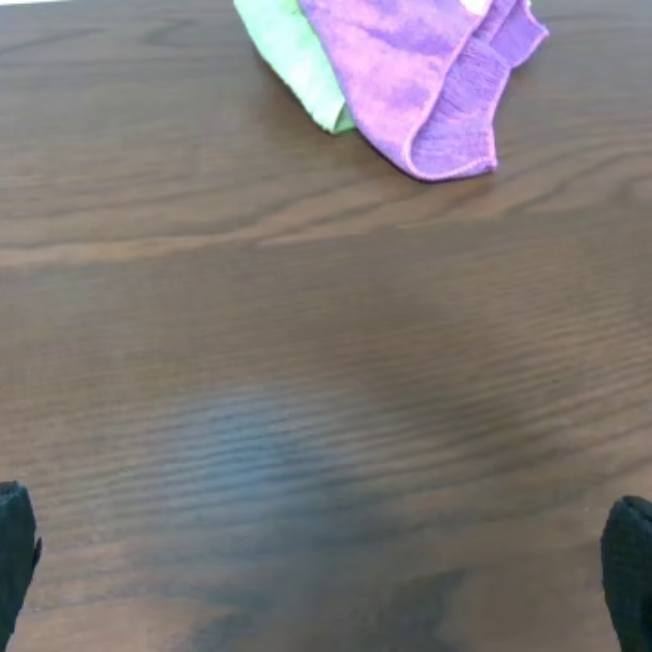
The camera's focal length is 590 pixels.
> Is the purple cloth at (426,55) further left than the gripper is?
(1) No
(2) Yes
1
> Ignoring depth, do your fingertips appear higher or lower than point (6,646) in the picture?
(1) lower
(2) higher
2
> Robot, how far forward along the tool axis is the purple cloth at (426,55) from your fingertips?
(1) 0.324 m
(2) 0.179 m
1
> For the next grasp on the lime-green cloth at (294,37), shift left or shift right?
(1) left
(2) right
1
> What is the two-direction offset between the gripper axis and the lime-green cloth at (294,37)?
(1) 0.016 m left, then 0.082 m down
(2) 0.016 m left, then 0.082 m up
2
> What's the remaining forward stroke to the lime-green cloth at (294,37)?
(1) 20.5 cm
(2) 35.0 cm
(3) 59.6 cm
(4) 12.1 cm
2
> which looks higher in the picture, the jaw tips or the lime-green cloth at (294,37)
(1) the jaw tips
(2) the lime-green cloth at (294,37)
2
